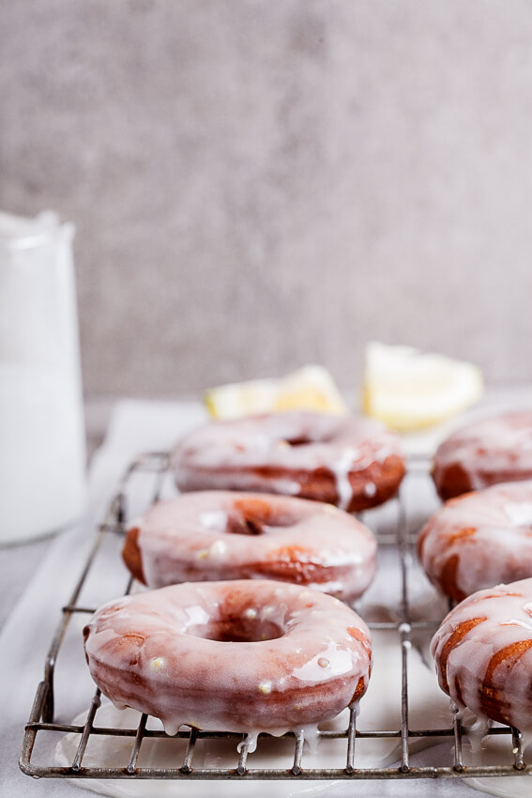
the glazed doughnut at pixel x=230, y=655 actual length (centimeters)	8.0
